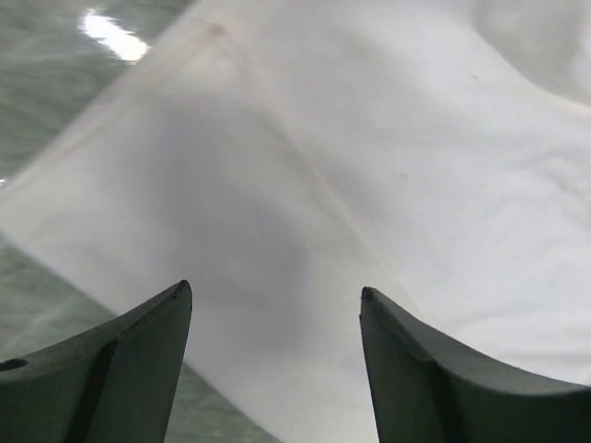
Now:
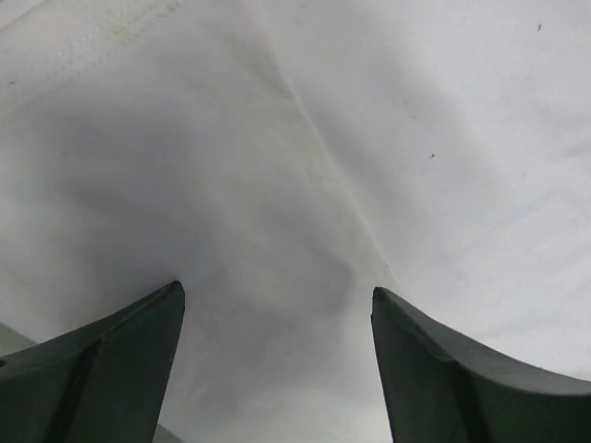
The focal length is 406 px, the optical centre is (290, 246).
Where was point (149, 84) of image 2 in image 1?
[141, 233]
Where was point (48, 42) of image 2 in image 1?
[78, 222]
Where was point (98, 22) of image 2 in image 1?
[106, 204]
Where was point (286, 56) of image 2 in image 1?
[230, 197]
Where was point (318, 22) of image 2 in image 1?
[249, 171]
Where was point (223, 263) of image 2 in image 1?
[210, 336]
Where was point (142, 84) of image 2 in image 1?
[137, 234]
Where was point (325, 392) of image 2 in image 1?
[308, 421]
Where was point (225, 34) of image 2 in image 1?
[186, 193]
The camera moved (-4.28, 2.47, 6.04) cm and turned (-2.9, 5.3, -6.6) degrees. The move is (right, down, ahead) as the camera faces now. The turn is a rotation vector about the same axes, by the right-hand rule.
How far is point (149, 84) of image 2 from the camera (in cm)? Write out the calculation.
Match in image 1: (141, 233)
Lens distortion: small
Corrected for the turn = (141, 233) rotated by (2.9, -5.3, 6.6) degrees = (100, 191)
Disparity in y = 191 - 84 = 107 px
Pixels from centre = 191 - 246 = -55 px
Depth = (focal length · move down - pixels from centre · move ahead) / disparity = (406 · 2.47 - (-55) · 6.04) / 107 = (1002.82 - (-332.2)) / 107 = 1335.02 / 107 = 12.5 cm
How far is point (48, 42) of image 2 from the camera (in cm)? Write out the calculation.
Match in image 1: (78, 222)
Lens distortion: small
Corrected for the turn = (78, 222) rotated by (2.9, -5.3, 6.6) degrees = (32, 171)
Disparity in y = 171 - 42 = 129 px
Pixels from centre = 171 - 246 = -75 px
Depth = (focal length · move down - pixels from centre · move ahead) / disparity = (406 · 2.47 - (-75) · 6.04) / 129 = (1002.82 - (-453)) / 129 = 1455.82 / 129 = 11.3 cm
